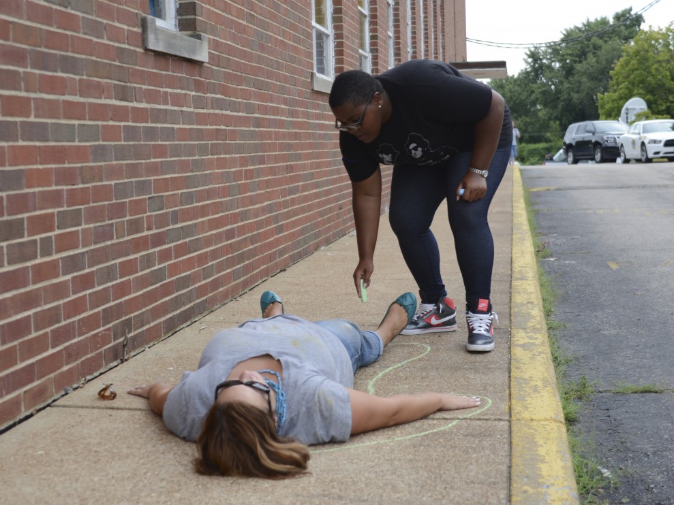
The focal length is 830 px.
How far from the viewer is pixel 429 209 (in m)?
4.62

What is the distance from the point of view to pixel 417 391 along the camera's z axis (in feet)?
12.4

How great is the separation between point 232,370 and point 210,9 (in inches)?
126

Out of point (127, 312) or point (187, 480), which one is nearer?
point (187, 480)

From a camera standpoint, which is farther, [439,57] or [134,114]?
[439,57]

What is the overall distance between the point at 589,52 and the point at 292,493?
78.1m

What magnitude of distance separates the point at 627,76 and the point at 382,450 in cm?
4977

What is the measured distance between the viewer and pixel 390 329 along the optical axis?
174 inches

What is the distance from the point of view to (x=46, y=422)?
134 inches

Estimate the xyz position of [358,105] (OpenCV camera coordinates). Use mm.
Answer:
(97, -677, 3824)

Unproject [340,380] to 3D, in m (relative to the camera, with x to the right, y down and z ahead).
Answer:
(0.01, 0.52, 3.42)

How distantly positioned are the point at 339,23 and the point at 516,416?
23.0 ft

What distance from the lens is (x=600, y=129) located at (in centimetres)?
3135

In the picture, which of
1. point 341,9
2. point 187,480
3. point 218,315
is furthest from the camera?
point 341,9

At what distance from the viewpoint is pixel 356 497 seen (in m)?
2.66

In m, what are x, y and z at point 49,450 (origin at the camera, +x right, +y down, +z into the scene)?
(-1.07, 0.74, 3.12)

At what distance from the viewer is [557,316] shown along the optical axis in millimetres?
5743

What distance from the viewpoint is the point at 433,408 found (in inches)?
134

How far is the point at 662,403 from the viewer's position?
3.88 meters

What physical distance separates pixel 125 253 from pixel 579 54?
77.6 metres

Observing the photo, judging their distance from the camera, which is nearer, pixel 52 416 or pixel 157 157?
pixel 52 416

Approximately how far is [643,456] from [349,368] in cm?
124

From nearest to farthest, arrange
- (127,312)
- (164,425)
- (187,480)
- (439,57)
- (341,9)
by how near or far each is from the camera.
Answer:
(187,480)
(164,425)
(127,312)
(341,9)
(439,57)
